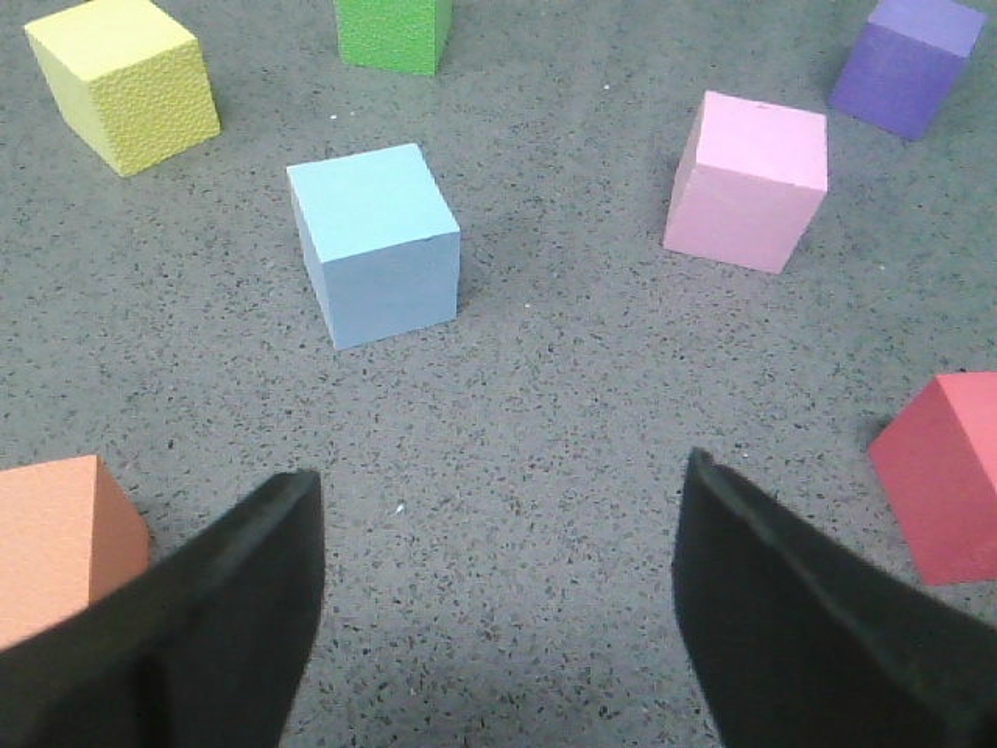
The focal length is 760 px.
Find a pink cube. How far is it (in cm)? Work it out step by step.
Position in the image: (750, 190)
Edges: (733, 262), (768, 104)
Span in the image = √((768 − 733)² + (262 − 104)²) = 162 px
Real span ≈ 8.1 cm
Depth = focal length × real span ÷ span in the image = 760 × 8.1 ÷ 162 = 38.0 cm
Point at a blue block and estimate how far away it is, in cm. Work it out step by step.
Position in the image: (379, 229)
Edges: (363, 153), (400, 333)
Span in the image = √((400 − 363)² + (333 − 153)²) = 184 px
Real span ≈ 8.3 cm
Depth = focal length × real span ÷ span in the image = 760 × 8.3 ÷ 184 = 34.3 cm
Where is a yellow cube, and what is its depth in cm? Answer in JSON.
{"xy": [126, 74], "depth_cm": 37.3}
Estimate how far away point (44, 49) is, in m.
0.377
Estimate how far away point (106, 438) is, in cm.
31.7
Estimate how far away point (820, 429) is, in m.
0.348
